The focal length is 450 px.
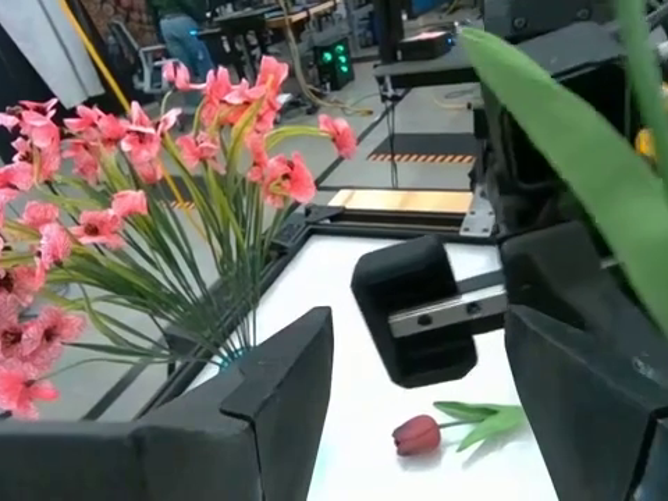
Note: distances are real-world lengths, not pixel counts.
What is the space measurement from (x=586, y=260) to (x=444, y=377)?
80 mm

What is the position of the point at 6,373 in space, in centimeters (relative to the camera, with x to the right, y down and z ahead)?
(-16.9, 6.4, 24.8)

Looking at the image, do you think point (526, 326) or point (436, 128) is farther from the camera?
point (436, 128)

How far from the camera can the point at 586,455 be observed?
0.069 meters

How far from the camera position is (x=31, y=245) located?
0.273 meters

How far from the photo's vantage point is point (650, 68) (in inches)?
3.41

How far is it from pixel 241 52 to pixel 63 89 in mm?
1779

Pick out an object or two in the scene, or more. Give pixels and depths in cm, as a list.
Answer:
- loose tulip (418, 434): 43.7 cm

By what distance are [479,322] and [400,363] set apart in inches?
1.49

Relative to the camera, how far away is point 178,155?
1.026 ft

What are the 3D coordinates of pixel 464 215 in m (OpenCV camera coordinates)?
(0.232, -0.063, 0.783)

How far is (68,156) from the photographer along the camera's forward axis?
0.375 meters

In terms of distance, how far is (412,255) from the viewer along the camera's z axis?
0.173m

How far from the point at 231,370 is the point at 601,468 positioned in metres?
0.060

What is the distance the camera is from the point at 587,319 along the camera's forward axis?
131mm

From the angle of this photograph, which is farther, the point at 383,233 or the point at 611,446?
the point at 383,233

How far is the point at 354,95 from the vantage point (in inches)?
180.59

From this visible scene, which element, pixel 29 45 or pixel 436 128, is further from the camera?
pixel 29 45
